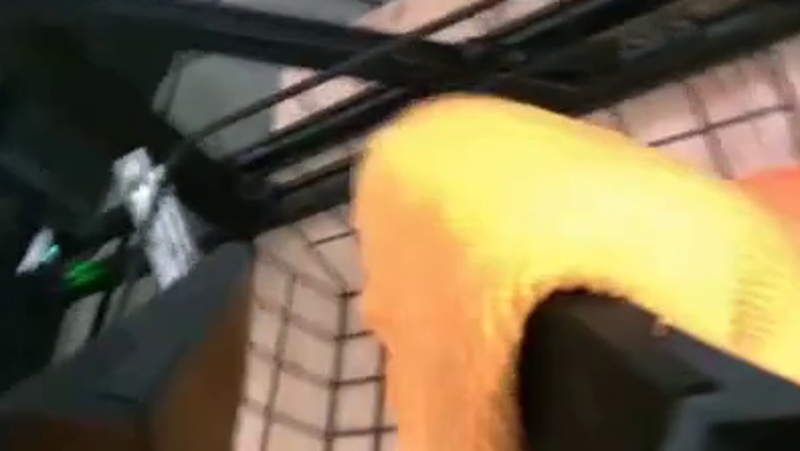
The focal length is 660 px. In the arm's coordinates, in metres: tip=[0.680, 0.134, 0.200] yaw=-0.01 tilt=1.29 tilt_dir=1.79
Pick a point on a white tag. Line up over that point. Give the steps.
White tag: at (168, 239)
Spot straight below the gripper: below the image
Gap right in the image ≈ -0.209 m
Gap up in the image ≈ 0.198 m
Image right, in the arm's axes = (cos(yaw), sin(yaw)) = (cos(-0.01), sin(-0.01)) = (1.000, -0.010)
Image up, in the arm's axes = (-sin(yaw), cos(yaw)) = (0.010, 1.000)
Move = gap right × image right + gap up × image up = -0.209 × (1.000, -0.010) + 0.198 × (0.010, 1.000) = (-0.207, 0.200) m
Target = tip + move = (0.680, 0.134) + (-0.207, 0.200) = (0.473, 0.334) m
Distance to move = √((-0.207)² + 0.200²) = 0.288 m
Lined up already (within 0.02 m)? 0.288 ≥ 0.02, so no
